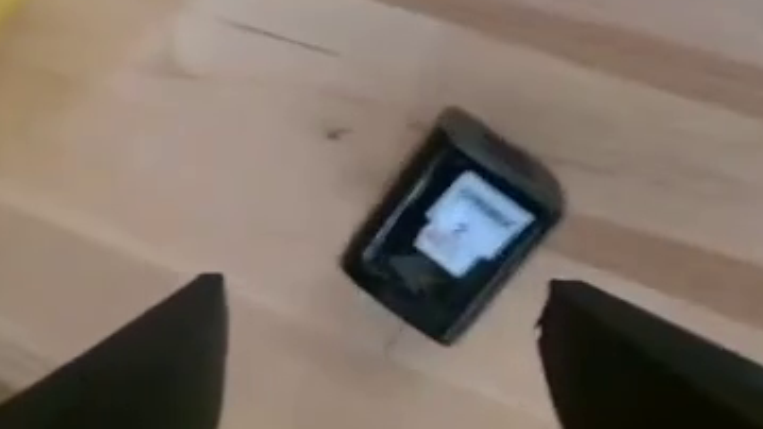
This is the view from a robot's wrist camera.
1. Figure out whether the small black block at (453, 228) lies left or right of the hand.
Right
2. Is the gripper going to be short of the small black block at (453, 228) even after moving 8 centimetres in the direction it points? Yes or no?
No
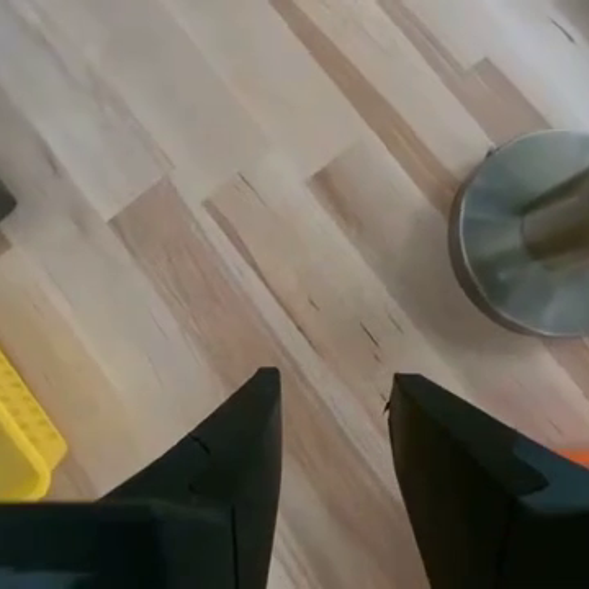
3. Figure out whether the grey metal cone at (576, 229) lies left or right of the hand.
Right
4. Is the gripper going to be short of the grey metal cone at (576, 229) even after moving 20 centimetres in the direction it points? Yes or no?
No
